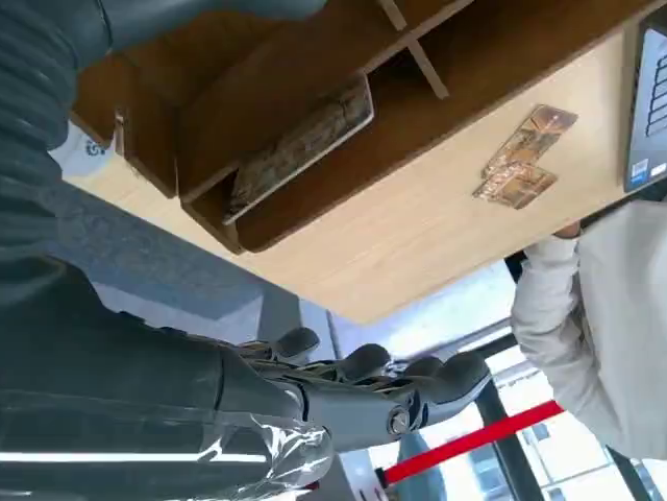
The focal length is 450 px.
**Question:** What is the direct line distance between the spot at column 219, row 60 and the spot at column 354, row 248? (Unit: m) A rough figure will do. Return JSON.
**Answer:** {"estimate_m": 0.31}

**Question:** Q: distance between the card near column 299, row 145 and the spot at column 630, row 72? (Unit: m) A rough figure will do. Return JSON.
**Answer:** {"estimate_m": 0.35}

**Question:** Which object, the spot at column 272, row 48 or the spot at column 354, row 248, has more distance to the camera? Return JSON.
**Answer:** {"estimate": "spot at column 354, row 248"}

**Question:** farther from camera: the card near column 299, row 145 than the spot at column 219, row 60? Return JSON.
**Answer:** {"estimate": false}

**Question:** Could you tell me how far apart the spot at column 351, row 279 and the spot at column 216, row 133 really are? (Unit: m) A rough figure will do. Return JSON.
**Answer:** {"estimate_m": 0.37}

**Question:** Range to the spot at column 630, row 72? (Unit: m) A rough figure will do. Return JSON.
**Answer:** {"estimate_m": 0.35}

